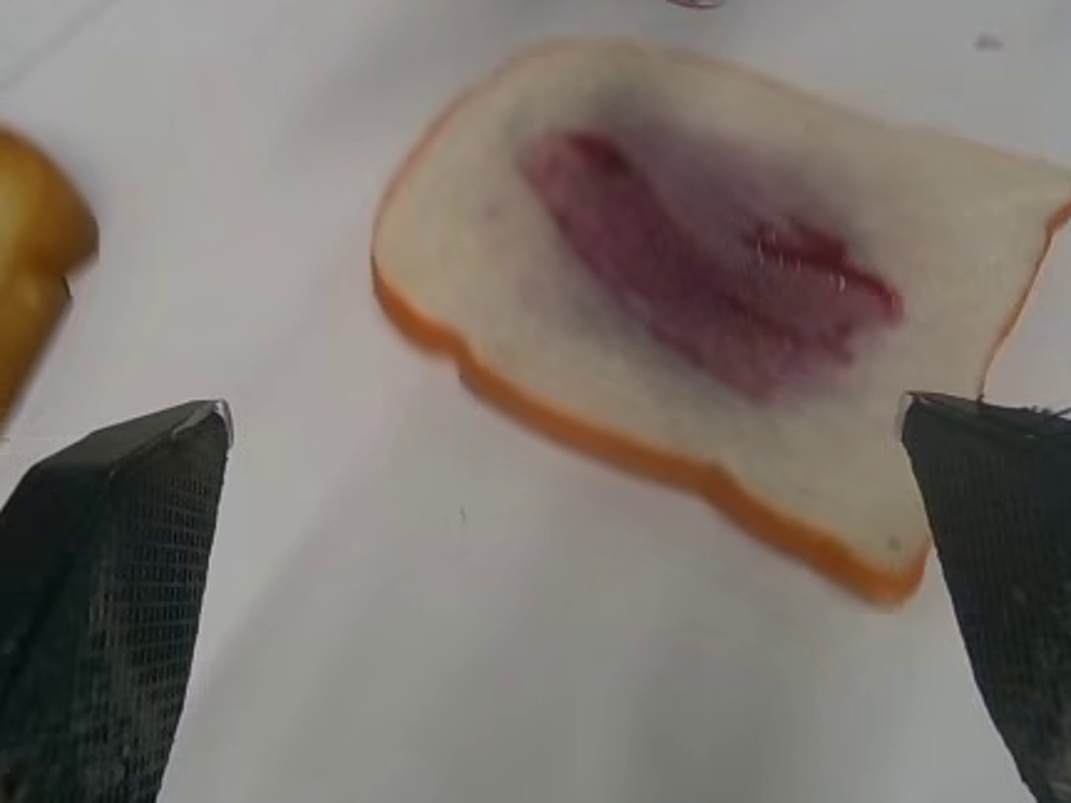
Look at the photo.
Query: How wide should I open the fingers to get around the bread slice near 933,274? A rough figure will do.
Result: Looks like 13 cm.
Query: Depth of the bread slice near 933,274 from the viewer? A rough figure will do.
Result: It's about 20 cm away.
